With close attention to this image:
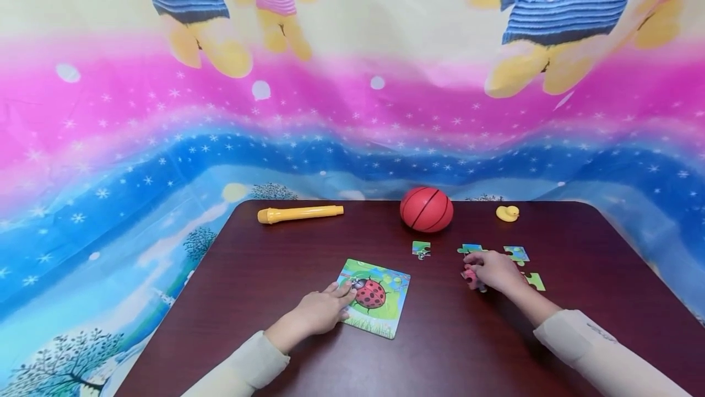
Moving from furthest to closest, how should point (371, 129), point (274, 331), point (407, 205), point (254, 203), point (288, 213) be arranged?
point (254, 203)
point (288, 213)
point (407, 205)
point (371, 129)
point (274, 331)

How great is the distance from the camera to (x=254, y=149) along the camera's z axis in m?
0.651

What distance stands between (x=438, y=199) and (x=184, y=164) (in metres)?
0.589

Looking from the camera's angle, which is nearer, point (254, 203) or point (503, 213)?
point (503, 213)

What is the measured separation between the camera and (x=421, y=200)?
60.6cm

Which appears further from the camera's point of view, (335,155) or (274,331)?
(335,155)

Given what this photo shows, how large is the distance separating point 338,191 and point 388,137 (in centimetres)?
24.9

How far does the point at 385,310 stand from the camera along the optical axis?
1.670 ft

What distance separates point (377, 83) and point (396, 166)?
0.742 ft

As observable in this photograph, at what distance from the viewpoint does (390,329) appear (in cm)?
47.9

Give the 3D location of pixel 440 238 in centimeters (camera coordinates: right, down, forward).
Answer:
(22.9, 11.0, 64.6)

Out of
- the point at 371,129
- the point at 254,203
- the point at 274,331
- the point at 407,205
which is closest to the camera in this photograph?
the point at 274,331

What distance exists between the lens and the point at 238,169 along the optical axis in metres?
0.723

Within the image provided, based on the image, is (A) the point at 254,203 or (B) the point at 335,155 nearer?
(B) the point at 335,155

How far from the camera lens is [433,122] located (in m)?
0.529

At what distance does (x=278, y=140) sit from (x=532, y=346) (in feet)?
2.178

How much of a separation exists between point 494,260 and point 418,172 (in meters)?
0.282

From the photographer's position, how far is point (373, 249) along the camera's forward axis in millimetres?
631

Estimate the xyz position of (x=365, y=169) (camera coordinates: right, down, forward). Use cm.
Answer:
(4.3, -8.2, 65.1)

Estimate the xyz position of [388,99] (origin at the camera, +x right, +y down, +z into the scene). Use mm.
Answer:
(80, -217, 512)

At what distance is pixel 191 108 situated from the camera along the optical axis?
576 millimetres

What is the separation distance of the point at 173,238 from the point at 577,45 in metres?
0.851

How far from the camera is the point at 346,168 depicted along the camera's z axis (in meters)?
0.696
